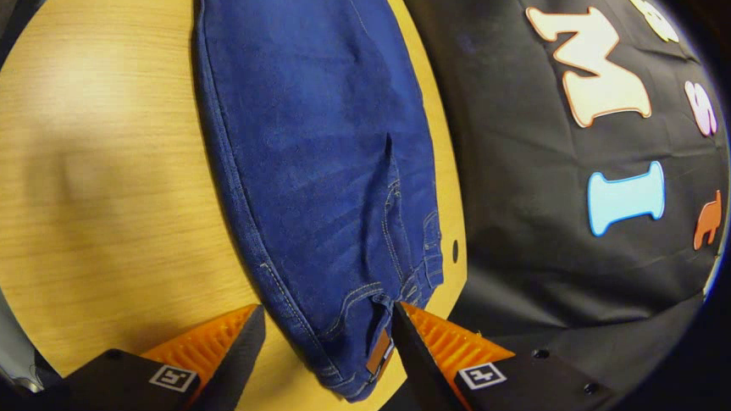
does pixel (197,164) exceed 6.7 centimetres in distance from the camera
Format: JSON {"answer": true}
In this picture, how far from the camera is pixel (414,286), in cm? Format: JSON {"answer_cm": 31.6}
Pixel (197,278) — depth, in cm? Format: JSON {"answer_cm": 10.9}
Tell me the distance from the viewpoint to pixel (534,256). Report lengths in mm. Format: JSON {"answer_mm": 631}
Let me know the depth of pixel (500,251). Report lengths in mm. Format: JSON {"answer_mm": 688}
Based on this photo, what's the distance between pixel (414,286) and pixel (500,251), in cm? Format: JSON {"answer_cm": 49.2}
